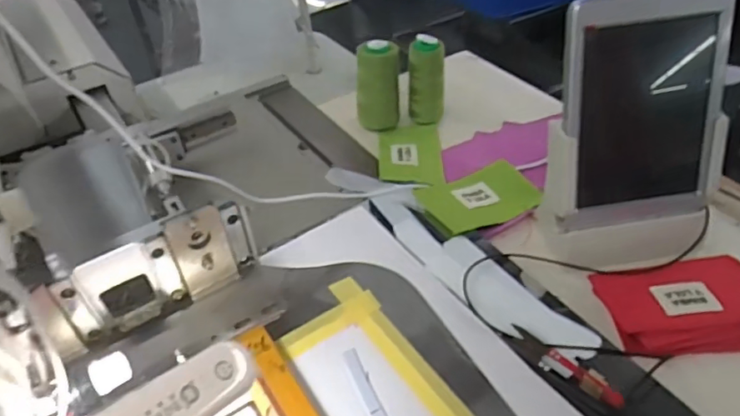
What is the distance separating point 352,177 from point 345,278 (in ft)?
0.56

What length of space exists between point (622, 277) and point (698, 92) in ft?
0.62

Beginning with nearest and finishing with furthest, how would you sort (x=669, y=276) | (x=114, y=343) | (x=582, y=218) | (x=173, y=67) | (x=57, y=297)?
(x=57, y=297) → (x=114, y=343) → (x=669, y=276) → (x=582, y=218) → (x=173, y=67)

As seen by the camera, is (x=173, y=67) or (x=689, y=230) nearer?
(x=689, y=230)

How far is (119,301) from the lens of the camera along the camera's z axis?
1.608ft

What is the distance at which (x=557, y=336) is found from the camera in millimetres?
484

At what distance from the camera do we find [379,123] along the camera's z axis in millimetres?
760

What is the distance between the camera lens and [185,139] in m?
0.67

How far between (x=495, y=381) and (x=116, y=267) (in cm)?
31.9

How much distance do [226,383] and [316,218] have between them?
34.8 cm

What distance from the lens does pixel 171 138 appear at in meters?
0.64

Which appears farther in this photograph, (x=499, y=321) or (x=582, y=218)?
(x=582, y=218)

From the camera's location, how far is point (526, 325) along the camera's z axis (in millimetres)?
490

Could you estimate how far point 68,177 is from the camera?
52.1 cm

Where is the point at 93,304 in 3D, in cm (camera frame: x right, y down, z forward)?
(-22.1, 7.7, 44.7)

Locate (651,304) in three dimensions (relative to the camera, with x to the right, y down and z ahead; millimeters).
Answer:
(258, 89, 512)

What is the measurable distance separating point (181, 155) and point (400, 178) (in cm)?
26.0

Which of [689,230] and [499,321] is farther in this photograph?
[689,230]

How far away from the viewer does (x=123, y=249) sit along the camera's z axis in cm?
44.1

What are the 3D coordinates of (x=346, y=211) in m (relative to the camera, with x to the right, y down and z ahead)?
(-0.026, 0.004, 0.622)

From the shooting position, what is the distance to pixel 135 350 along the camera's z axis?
1.576ft

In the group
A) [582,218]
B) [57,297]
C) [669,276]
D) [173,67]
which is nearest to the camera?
[57,297]

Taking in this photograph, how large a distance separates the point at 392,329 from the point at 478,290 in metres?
0.09
